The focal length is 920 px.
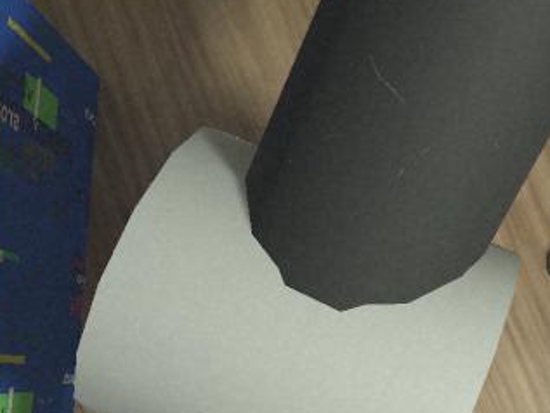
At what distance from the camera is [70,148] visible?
51.0cm

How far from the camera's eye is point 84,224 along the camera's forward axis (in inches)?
21.12

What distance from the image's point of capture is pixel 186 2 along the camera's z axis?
562mm

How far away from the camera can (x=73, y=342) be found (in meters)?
0.523

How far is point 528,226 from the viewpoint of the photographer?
518 mm

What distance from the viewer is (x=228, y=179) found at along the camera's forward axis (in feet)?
0.941

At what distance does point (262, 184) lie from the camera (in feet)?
0.903

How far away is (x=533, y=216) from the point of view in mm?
519

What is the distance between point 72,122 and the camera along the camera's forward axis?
0.512 metres
